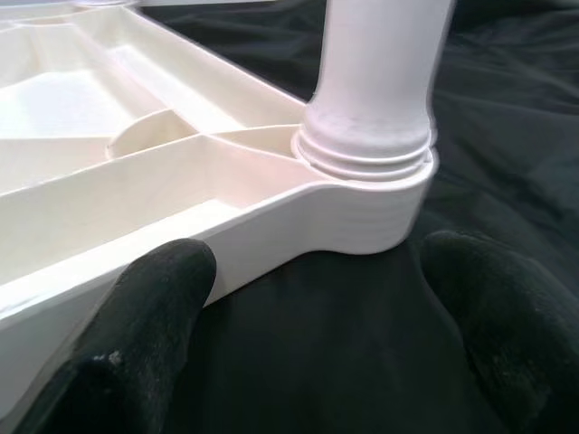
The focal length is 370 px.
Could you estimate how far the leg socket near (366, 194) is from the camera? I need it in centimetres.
11.8 centimetres or so.

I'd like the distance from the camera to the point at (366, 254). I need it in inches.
I'd estimate 5.4 inches.

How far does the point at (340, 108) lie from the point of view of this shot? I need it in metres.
Roughly 0.117 metres.

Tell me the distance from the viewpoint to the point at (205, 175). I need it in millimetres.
Roughly 152 millimetres.

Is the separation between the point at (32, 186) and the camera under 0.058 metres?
no

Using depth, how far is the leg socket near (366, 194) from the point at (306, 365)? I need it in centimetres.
approx 5.5 centimetres

